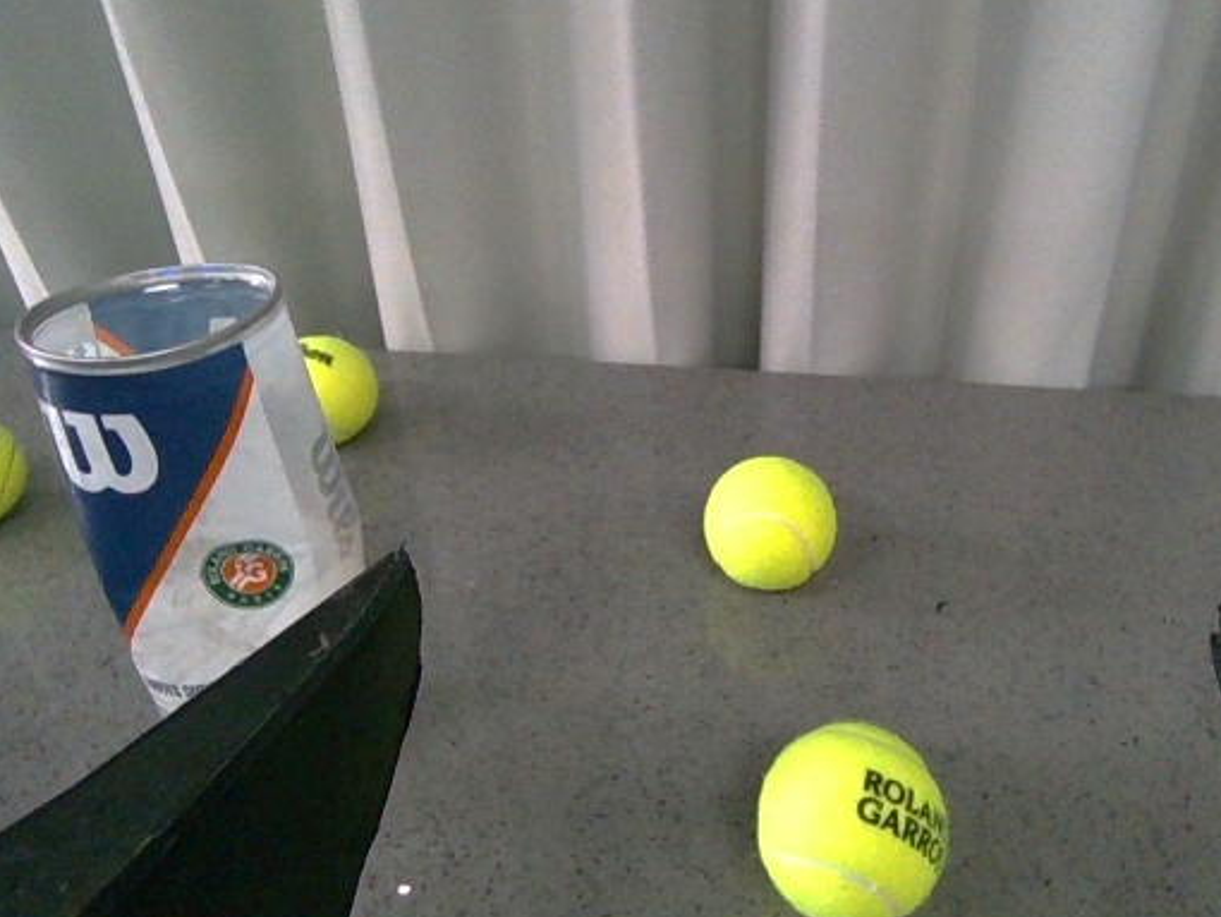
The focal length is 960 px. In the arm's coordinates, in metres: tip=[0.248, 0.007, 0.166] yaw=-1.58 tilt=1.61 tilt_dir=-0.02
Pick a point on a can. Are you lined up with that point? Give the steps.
Can: at (185, 468)
Where the gripper would land if it went straight down: below the picture
Offset right in the picture ≈ -0.179 m
Offset up in the picture ≈ 0.170 m
Picture right, in the arm's axes = (cos(yaw), sin(yaw)) = (cos(-1.58), sin(-1.58)) = (-0.009, -1.000)
Picture up, in the arm's axes = (-sin(yaw), cos(yaw)) = (1.000, -0.009)
Move = offset right × picture right + offset up × picture up = -0.179 × (-0.009, -1.000) + 0.170 × (1.000, -0.009) = (0.172, 0.177) m
Goal = tip + move = (0.248, 0.007) + (0.172, 0.177) = (0.420, 0.184) m
Distance to move = √(0.172² + 0.177²) = 0.247 m
Lined up (within 0.02 m)? 0.247 ≥ 0.02, so no
